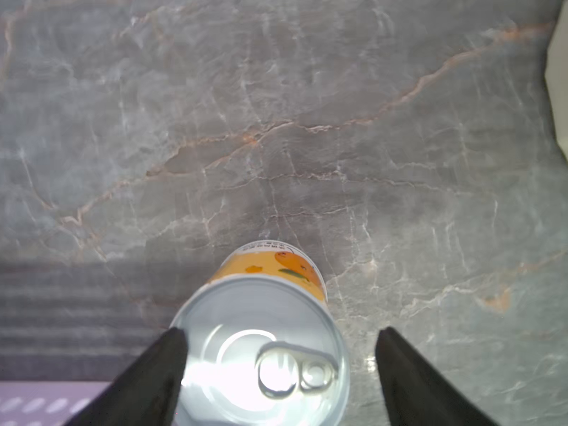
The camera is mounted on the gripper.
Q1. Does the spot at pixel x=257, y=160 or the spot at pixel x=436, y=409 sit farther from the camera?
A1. The spot at pixel x=257, y=160 is further.

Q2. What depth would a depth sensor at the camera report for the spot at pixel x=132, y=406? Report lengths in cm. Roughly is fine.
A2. The depth is 6 cm.

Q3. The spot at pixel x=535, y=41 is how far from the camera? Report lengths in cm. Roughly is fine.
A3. Around 14 cm.

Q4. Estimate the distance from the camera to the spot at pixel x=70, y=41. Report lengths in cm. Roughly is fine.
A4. Roughly 14 cm from the viewpoint.

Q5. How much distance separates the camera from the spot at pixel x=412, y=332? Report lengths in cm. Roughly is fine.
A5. The camera is 16 cm from the spot at pixel x=412, y=332.

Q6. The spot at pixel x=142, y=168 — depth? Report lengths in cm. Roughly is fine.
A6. Somewhere near 15 cm.

